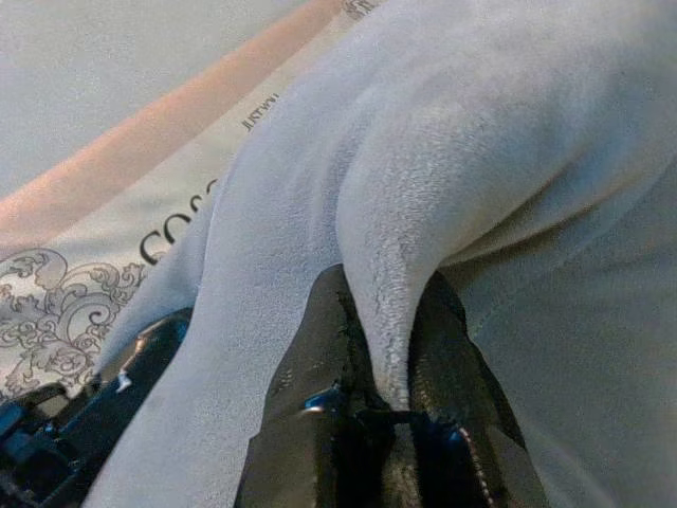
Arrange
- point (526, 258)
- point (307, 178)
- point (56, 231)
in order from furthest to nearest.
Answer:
point (56, 231), point (307, 178), point (526, 258)

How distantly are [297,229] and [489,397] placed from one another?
63 millimetres

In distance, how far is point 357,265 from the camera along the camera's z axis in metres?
0.07

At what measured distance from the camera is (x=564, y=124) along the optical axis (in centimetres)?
7.9

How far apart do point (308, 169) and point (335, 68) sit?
0.05 metres

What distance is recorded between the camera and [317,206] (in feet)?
0.35

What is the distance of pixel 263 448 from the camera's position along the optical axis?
0.189ft

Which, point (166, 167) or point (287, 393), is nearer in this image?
point (287, 393)

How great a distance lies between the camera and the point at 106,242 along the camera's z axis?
0.61 metres

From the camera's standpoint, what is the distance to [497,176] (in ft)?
0.23

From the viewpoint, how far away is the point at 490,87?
0.08 meters

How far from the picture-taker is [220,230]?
128 millimetres

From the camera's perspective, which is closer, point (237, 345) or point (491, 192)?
point (491, 192)

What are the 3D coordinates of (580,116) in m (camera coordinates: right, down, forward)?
(0.045, -0.025, 0.080)

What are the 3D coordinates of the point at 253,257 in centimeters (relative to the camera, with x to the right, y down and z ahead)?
(-2.2, 0.1, 11.4)

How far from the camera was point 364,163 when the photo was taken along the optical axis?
3.27 inches

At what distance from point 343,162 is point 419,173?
36 millimetres

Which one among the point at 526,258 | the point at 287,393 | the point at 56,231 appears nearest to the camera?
the point at 287,393

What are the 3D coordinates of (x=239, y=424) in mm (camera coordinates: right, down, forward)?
(-22, 39, 98)

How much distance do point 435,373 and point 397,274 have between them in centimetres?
1.5

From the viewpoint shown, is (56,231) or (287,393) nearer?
(287,393)

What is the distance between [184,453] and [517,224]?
88mm
